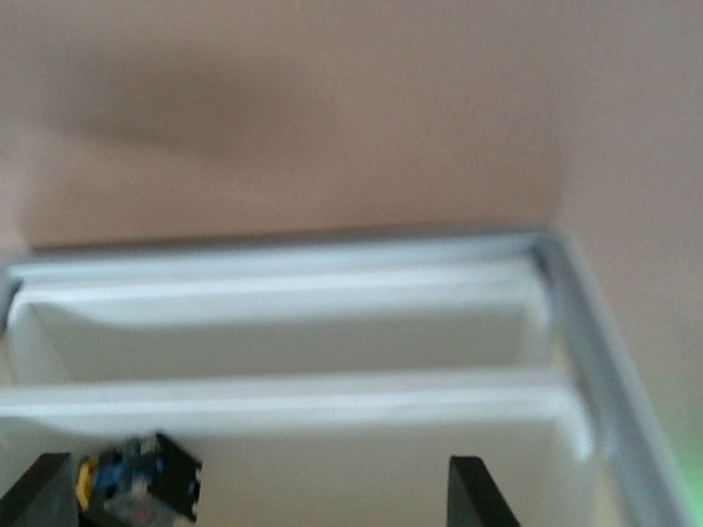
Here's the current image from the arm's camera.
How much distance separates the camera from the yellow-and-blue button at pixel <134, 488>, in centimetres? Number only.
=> 26.0
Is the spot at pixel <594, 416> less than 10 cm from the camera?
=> no
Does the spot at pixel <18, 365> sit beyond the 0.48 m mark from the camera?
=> no
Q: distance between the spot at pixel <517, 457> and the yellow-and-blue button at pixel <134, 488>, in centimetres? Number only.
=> 16.3
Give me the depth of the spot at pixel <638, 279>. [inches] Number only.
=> 13.0
